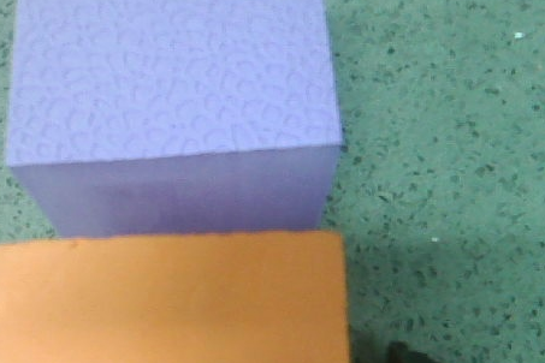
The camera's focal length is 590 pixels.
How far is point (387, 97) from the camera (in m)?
0.175
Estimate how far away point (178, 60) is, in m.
0.111
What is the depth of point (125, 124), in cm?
10.7
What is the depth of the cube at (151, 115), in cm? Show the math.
Actual size ≈ 6.0 cm
Edges: (9, 115), (338, 115)
Size in the image = 338 - 9 = 329 px
Distance from the camera = focal length * actual size / size in the image = 590 * 6.0 / 329 = 10.8 cm
